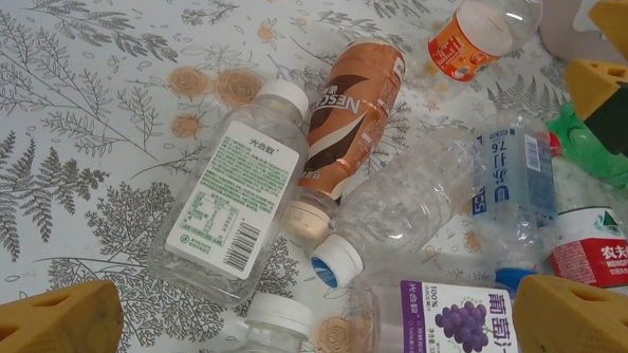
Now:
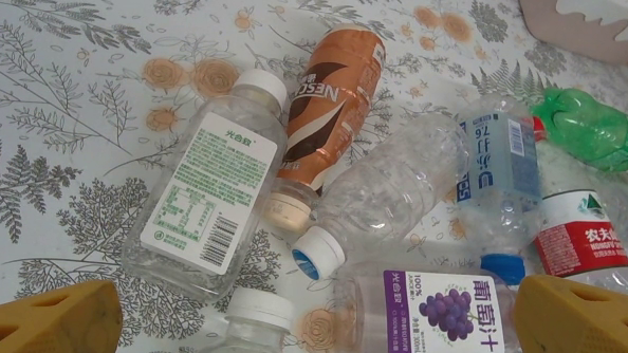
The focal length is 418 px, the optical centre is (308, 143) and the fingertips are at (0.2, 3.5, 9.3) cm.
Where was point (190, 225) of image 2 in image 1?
[214, 229]
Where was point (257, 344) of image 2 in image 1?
[276, 348]
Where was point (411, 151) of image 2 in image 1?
[429, 164]
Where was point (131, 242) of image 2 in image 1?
[156, 245]
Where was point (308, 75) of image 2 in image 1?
[329, 87]
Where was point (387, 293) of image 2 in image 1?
[404, 303]
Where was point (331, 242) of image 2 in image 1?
[350, 251]
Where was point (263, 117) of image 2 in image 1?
[285, 127]
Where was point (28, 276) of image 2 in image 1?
[57, 274]
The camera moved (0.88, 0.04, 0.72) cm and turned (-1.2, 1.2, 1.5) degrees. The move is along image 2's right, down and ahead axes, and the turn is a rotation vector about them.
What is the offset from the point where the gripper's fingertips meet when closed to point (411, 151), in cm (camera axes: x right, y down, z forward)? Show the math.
Match in image 1: (429, 164)
Lens distortion: small
Corrected for the turn = (429, 164) rotated by (1.2, -1.2, -1.5) degrees = (420, 152)
Parallax in x = 420 − 411 = 9 px, too small to triangulate
Depth by eye ≈ 31.2 cm
Right of the camera = (x − centre x) × depth ÷ focal length = (411 − 308) × 31.2 ÷ 418 = 7.7 cm
Down from the camera = (y − centre y) × depth ÷ focal length = (151 − 143) × 31.2 ÷ 418 = 0.6 cm
From the fingertips = (right, down, depth) − fingertips = (7.7, 0.6, 31.2) − (0.2, 3.5, 9.3) = (7.5, -2.9, 21.9) cm
Between the fingers? no
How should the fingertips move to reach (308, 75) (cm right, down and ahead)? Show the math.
Match in image 1: (329, 87)
Lens distortion: small
Corrected for the turn = (329, 87) rotated by (1.2, -1.2, -1.5) degrees = (319, 78)
Parallax in x = 319 − 308 = 11 px
Pixels from centre = 319 − 308 = 11 px
Depth = (focal length × move right − pixels from centre × move ahead) ÷ parallax = (418 × 0.88 − 11 × 0.72) ÷ 11 = (367.84 − 7.92) ÷ 11 = 359.92 ÷ 11 = 32.7 cm
Right of the camera = (x − centre x) × depth ÷ focal length = (308 − 308) × 32.7 ÷ 418 = 0.0 cm
Down from the camera = (y − centre y) × depth ÷ focal length = (75 − 143) × 32.7 ÷ 418 = -5.3 cm
From the fingertips = (right, down, depth) − fingertips = (0.0, -5.3, 32.7) − (0.2, 3.5, 9.3) = (-0.2, -8.8, 23.4) cm
Between the fingers? no
